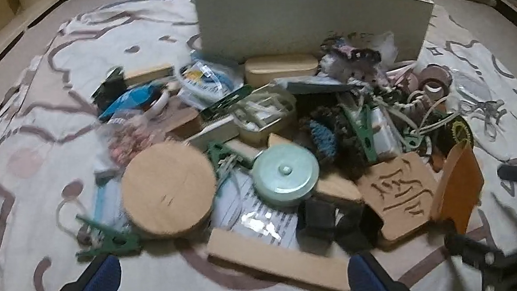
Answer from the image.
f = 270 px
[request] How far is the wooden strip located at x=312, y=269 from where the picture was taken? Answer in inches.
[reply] Approximately 6.2 in.
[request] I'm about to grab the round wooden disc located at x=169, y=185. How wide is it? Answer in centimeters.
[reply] Approximately 6.5 cm.
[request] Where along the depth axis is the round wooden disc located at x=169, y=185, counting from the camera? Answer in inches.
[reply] 7.1 in.
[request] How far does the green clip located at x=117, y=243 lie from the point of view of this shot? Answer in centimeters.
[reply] The depth is 17.4 cm.
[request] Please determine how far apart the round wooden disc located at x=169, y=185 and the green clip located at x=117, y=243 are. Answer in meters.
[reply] I'd say 0.056 m.
